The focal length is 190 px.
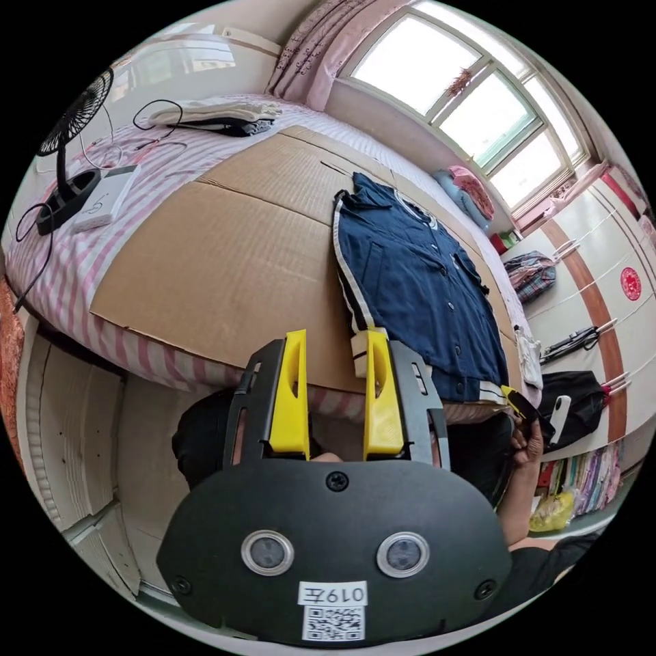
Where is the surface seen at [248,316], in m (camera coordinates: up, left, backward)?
(0.019, 0.100, -0.221)

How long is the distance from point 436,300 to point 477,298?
317 mm

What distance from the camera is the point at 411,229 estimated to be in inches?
20.50

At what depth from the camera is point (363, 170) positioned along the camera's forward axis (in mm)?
633

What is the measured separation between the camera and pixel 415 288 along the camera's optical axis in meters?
0.382

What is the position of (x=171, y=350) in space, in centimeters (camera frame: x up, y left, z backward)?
(-2.2, 19.0, -18.3)

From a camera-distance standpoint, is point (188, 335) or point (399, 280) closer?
point (188, 335)

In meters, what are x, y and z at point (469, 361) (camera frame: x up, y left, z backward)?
(-0.070, -0.341, -0.398)

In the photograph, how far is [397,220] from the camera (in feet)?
1.674

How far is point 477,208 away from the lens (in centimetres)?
146.3

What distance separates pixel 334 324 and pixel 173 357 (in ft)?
0.717

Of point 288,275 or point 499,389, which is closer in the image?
point 288,275

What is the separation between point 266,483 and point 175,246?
0.302 m

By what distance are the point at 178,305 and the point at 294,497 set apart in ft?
0.774

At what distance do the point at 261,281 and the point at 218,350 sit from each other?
0.108 metres

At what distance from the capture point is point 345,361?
0.257 meters

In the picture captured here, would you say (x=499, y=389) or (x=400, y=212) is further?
(x=400, y=212)

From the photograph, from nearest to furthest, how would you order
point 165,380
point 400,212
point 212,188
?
point 165,380 < point 212,188 < point 400,212

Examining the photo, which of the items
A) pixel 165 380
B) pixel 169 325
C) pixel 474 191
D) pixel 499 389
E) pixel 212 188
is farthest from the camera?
pixel 474 191

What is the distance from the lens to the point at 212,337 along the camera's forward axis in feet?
0.634

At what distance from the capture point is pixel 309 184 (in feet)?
1.302

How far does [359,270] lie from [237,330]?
0.218m

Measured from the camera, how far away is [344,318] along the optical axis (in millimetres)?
281
